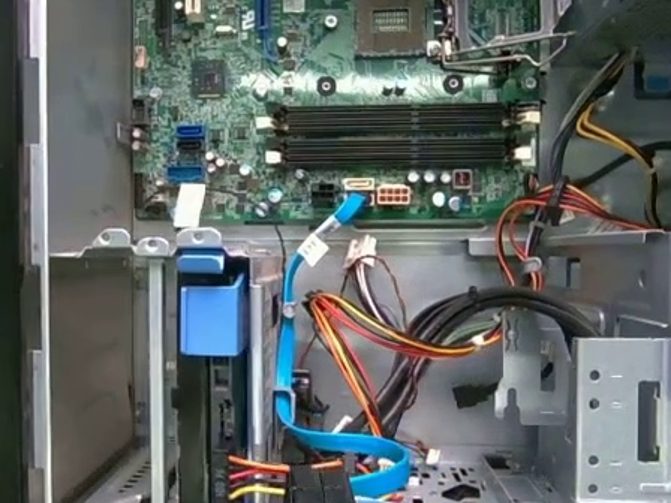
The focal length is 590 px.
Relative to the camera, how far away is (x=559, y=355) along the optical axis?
1.034 feet

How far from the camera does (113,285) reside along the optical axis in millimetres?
341

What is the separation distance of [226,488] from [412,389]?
5.03 inches

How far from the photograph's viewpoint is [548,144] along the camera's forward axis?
361 mm

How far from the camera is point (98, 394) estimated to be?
1.019 feet

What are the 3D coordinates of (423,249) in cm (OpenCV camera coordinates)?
(5.3, -0.1, 37.0)

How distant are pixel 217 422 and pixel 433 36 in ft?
0.842

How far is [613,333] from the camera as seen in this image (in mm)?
262

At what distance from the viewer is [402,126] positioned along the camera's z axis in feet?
1.158

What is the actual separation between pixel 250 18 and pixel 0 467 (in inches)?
10.99

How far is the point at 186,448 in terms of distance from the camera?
0.225m

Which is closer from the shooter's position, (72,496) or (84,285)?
(72,496)

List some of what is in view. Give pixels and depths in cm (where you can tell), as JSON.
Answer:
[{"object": "blue ribbon cable", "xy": [336, 437]}, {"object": "disk", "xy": [207, 424], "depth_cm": 22.6}]

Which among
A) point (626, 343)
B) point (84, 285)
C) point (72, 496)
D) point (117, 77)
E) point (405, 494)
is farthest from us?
point (117, 77)

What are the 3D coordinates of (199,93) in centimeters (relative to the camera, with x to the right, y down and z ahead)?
(-8.3, -9.7, 36.0)

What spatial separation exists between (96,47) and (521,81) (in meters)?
0.243

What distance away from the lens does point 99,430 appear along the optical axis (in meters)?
0.308

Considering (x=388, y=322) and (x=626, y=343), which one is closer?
(x=626, y=343)
